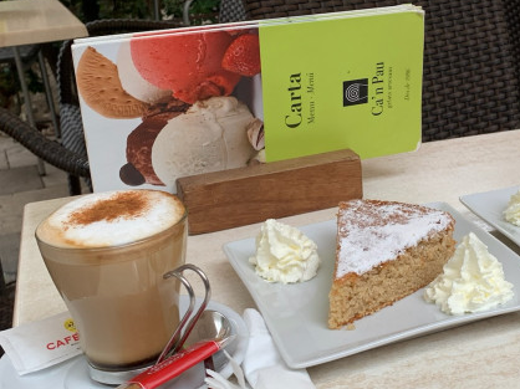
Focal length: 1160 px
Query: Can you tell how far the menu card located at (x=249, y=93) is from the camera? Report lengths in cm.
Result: 77
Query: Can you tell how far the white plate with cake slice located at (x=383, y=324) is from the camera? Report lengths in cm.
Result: 62
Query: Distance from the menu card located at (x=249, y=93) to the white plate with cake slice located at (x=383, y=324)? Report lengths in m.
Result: 0.22
